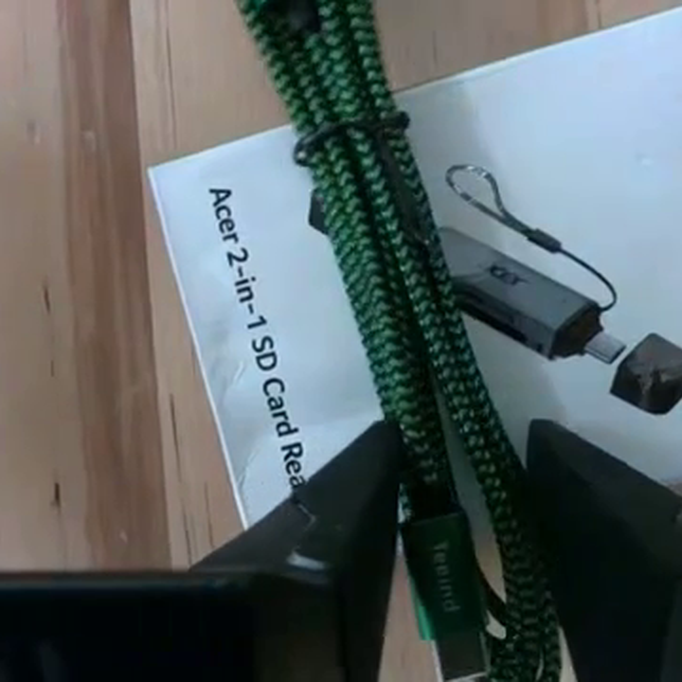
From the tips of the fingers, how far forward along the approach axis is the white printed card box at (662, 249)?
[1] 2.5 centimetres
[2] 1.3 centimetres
2
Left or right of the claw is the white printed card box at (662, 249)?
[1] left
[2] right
2
